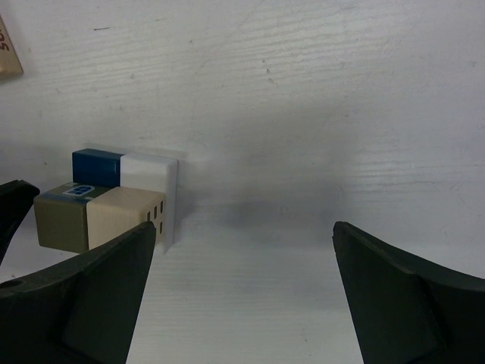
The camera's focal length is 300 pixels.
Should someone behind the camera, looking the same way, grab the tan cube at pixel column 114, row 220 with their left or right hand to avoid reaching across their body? left
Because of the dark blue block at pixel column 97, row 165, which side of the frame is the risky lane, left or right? left
